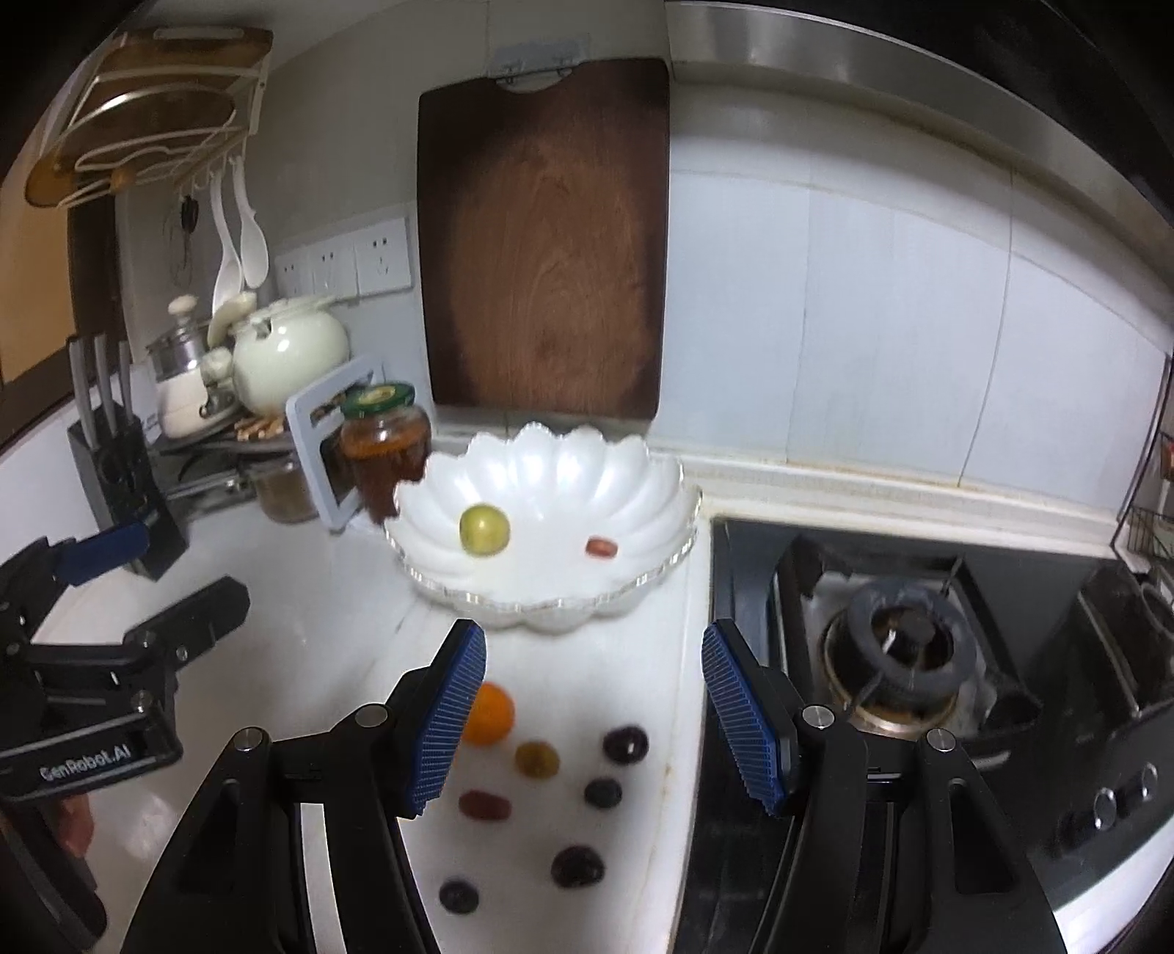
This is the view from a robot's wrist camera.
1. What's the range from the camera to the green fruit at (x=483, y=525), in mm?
401 mm
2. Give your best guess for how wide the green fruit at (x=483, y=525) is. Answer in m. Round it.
0.05 m
